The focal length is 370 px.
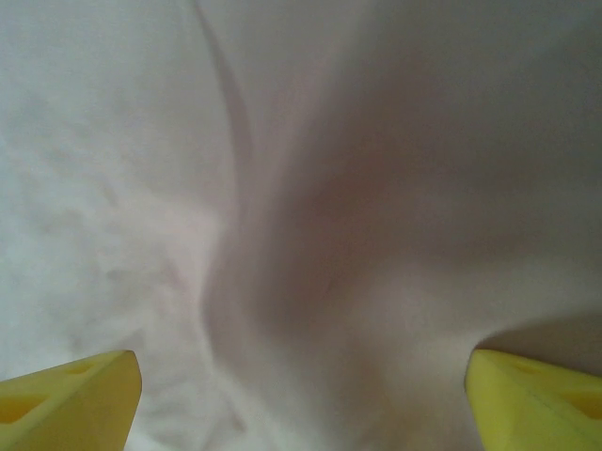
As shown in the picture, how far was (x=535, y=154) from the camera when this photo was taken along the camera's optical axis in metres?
0.092

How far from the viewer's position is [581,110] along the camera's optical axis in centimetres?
8.7

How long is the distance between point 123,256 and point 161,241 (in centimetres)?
2.2

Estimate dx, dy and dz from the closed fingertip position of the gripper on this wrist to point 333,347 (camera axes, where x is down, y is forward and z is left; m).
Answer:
(0.005, 0.034, -0.010)

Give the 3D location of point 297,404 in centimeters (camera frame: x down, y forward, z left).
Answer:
(6.6, 13.9, 0.1)

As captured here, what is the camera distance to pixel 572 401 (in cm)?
7.0

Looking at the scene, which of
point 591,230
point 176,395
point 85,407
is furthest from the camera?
point 176,395

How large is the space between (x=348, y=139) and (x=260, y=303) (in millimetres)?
65

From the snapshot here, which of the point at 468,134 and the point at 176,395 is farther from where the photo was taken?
the point at 176,395

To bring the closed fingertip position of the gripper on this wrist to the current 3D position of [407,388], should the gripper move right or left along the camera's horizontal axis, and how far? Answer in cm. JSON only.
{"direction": "right", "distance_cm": 3.5}

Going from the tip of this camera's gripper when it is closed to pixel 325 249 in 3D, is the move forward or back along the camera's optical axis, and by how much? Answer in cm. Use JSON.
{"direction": "forward", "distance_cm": 2.5}

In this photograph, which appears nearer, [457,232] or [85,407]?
[85,407]

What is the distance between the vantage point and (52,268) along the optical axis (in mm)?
169

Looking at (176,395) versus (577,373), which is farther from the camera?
(176,395)

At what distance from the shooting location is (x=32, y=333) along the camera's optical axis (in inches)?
7.42

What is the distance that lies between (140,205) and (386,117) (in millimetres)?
96

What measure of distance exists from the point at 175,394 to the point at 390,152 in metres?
0.137

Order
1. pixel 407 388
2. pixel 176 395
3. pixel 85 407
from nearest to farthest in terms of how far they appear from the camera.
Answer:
pixel 85 407 → pixel 407 388 → pixel 176 395

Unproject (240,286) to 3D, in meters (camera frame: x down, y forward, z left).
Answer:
(0.021, 0.134, 0.022)

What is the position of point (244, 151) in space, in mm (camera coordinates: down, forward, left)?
(-25, 120, 19)

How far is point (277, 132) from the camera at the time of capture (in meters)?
0.115

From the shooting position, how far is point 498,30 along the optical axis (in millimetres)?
88

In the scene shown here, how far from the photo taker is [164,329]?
0.154 metres

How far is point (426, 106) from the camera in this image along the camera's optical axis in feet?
0.322

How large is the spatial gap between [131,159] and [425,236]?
0.353 ft

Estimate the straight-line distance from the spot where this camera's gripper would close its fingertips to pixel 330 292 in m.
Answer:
0.034
